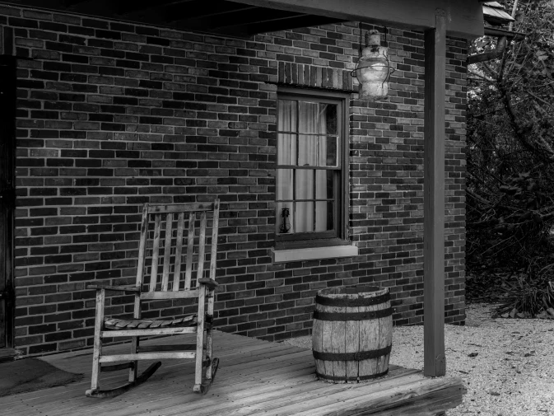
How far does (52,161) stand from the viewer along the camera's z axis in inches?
222

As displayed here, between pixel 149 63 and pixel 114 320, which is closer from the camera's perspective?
pixel 114 320

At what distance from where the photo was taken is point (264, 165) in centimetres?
701

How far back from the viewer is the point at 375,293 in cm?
476

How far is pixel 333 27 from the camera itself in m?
7.59

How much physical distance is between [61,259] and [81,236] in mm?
241

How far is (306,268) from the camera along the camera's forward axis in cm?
737

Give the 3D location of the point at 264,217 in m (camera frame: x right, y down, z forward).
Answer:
(-0.11, 0.08, 7.01)

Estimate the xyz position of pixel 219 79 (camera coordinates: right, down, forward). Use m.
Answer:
(-0.51, -1.13, 6.65)

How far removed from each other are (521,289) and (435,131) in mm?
5632

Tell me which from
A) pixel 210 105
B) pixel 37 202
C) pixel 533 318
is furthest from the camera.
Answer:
pixel 533 318

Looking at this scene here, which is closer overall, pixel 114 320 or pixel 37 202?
pixel 114 320

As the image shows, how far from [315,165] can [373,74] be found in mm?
1746

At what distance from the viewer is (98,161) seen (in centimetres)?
588

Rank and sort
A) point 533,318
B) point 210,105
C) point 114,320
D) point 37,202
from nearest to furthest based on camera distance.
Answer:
point 114,320
point 37,202
point 210,105
point 533,318

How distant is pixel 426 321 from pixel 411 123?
3.57 metres

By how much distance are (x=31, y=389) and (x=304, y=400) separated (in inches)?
66.7

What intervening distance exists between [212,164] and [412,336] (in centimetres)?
285

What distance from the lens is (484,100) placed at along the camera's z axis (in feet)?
39.6

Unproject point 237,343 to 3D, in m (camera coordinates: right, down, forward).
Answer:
(-0.31, 1.07, 5.98)

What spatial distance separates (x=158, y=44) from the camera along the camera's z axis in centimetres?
622

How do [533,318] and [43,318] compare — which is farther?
[533,318]

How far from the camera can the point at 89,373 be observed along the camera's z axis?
5.02 meters
